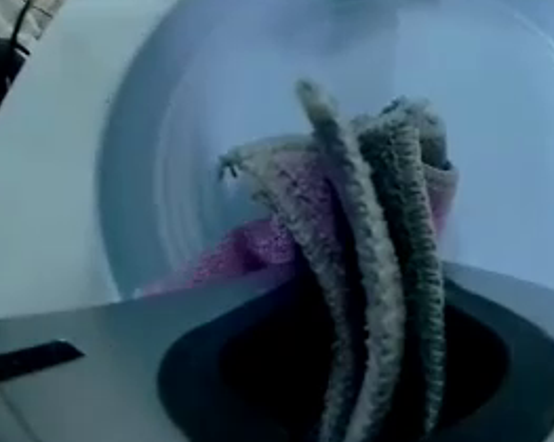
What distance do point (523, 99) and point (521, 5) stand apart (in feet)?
0.190

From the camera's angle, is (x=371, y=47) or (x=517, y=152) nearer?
(x=517, y=152)

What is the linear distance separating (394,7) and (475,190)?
10.6 cm

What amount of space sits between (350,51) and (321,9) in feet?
0.097

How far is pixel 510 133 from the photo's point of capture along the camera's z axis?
0.386 feet

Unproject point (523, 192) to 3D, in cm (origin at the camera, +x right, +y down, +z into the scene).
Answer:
(10.5, -0.5, 11.5)

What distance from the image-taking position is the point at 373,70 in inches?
5.37

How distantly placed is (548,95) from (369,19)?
0.104m

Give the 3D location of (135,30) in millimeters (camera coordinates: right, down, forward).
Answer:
(-89, -102, 167)

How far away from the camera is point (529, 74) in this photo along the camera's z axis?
0.113 metres

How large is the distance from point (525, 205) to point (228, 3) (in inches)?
6.71

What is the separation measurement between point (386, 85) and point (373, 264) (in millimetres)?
94

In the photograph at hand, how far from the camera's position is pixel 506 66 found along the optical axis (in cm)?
11.8

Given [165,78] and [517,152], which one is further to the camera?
[165,78]

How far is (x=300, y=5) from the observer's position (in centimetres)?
14.0

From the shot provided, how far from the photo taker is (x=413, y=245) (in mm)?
84

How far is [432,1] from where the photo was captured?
0.128 m

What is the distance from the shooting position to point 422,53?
13.1cm

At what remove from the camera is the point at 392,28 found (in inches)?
5.32

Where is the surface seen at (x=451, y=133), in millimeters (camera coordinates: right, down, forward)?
(78, -36, 126)
